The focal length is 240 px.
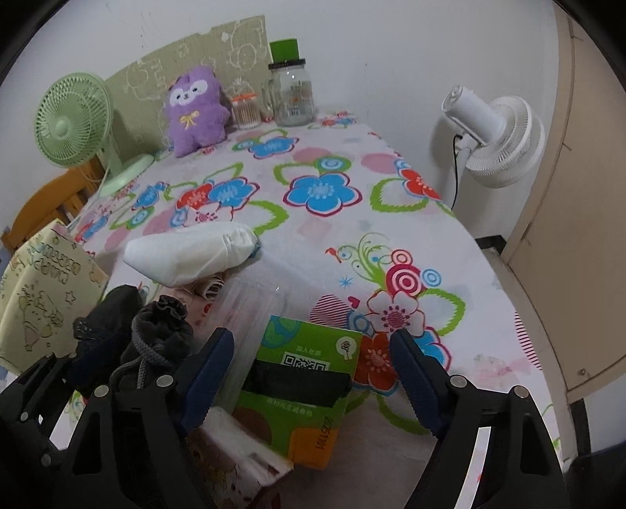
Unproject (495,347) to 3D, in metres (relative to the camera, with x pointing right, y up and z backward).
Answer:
(0.123, -0.053, -0.120)

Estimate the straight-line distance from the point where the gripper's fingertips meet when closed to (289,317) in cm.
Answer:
3.1

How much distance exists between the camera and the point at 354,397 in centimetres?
11.9

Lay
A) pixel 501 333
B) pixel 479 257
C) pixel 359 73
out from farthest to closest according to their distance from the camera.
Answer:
pixel 359 73, pixel 479 257, pixel 501 333

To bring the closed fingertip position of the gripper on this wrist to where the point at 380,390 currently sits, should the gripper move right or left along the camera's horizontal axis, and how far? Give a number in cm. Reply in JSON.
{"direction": "right", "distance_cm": 3.7}

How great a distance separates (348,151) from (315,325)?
27.4cm

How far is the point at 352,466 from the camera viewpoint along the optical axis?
0.092 metres

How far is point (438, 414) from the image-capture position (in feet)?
0.199

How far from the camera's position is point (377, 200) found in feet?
0.749

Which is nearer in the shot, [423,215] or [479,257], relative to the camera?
[479,257]

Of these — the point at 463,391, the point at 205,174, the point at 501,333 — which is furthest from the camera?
the point at 205,174

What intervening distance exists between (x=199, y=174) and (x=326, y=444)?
381mm

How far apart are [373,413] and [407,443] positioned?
0.027 metres

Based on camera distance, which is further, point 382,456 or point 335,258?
point 335,258

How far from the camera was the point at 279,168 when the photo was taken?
11.66 inches

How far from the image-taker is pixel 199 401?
0.231ft

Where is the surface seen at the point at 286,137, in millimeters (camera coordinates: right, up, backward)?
(-43, 230, -378)

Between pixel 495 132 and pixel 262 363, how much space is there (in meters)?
0.659

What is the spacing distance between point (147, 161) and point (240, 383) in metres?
0.580

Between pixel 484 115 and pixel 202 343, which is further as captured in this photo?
pixel 484 115

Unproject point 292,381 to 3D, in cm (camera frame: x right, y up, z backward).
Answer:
(-0.9, -5.4, -10.6)

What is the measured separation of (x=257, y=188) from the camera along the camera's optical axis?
0.268m

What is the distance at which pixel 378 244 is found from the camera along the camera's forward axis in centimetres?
18.9

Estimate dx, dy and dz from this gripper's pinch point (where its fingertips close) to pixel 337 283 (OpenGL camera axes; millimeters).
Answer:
(17, 26, -41)

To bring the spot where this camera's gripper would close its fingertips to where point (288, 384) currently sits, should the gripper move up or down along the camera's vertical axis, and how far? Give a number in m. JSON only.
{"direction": "down", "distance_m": 0.019}

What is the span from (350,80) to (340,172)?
403 mm

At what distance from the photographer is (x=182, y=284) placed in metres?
0.141
